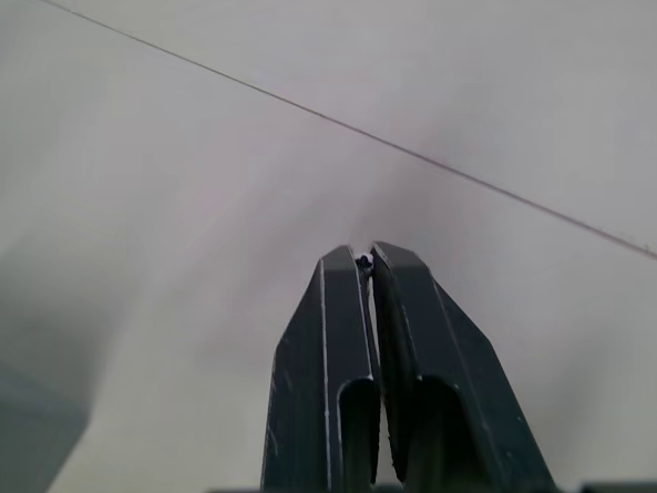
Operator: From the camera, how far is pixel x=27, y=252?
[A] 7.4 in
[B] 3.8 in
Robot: [A] 7.4 in
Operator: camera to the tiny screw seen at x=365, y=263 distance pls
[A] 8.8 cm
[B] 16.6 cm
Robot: [A] 8.8 cm
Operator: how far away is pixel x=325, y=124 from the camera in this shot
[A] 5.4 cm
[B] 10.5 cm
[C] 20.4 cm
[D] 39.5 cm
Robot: [C] 20.4 cm
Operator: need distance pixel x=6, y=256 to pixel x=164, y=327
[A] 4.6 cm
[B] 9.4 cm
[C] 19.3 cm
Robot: [B] 9.4 cm
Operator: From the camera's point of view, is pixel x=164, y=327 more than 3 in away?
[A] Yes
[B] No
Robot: [A] Yes
